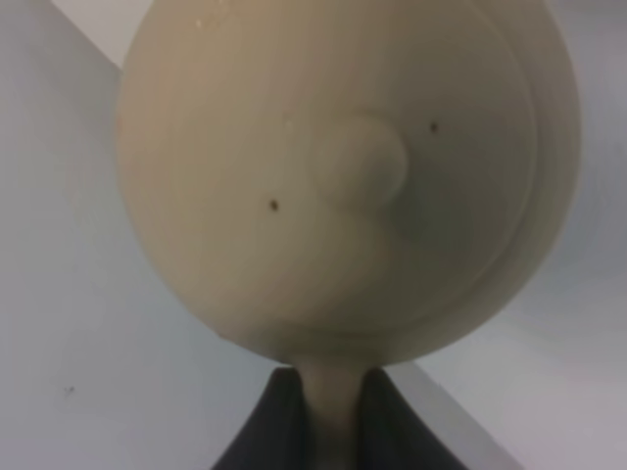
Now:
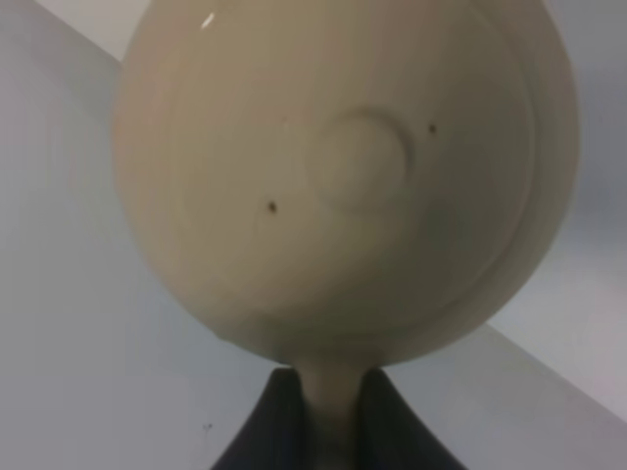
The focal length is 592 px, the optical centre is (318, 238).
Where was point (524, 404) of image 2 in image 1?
hidden
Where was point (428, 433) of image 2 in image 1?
on the gripper
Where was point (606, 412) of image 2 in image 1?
[476, 425]
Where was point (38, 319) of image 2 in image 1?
out of view
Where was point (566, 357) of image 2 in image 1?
[446, 365]
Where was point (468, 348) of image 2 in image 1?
hidden
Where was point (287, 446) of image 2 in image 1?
on the gripper
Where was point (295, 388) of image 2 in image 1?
on the gripper
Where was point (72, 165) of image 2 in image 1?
out of view
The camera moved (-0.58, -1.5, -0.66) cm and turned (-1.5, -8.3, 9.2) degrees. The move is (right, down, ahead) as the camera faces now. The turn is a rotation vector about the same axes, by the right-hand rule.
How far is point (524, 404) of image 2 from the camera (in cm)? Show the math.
Same point in image 1: hidden, so can't triangulate
Estimated depth ≈ 28.5 cm
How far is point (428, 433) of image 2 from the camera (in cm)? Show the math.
Same point in image 1: it moves with the camera, so can't triangulate
Estimated depth ≈ 9.2 cm
